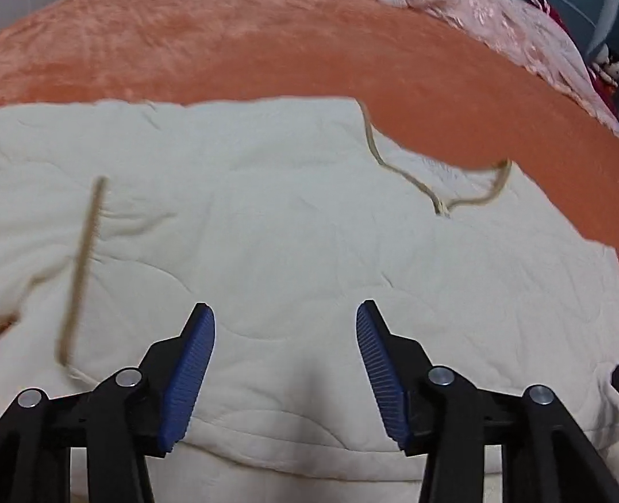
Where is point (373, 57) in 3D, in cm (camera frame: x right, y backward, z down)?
(10.4, -48.4, -29.7)

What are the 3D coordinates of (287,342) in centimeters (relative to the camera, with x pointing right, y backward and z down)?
(-1.0, -17.2, 4.5)

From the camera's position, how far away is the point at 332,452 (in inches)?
5.77

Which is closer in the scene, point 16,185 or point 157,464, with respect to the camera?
point 157,464

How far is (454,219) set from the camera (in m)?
0.268

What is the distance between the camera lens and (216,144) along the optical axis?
0.232 m

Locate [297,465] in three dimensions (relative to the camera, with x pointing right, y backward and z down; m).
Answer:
(-0.004, -0.140, 0.097)

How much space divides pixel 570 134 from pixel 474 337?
0.730 m

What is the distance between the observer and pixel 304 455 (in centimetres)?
14.3

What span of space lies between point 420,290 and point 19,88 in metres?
0.410

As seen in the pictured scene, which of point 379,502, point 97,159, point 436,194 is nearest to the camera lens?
point 379,502

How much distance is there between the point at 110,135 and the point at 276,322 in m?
0.169

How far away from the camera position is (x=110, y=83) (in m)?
0.282

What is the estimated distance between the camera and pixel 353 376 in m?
0.172

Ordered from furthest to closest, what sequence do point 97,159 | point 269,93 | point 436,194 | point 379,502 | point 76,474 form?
point 269,93
point 436,194
point 97,159
point 379,502
point 76,474

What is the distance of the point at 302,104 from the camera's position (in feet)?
0.918

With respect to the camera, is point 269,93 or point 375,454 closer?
point 375,454

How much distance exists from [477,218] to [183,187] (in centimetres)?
23.2

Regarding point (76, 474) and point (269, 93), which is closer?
point (76, 474)

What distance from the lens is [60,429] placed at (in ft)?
0.195

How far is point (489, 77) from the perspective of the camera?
625 millimetres

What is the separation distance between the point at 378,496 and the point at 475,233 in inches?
8.09

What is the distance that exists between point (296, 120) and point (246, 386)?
0.201 meters
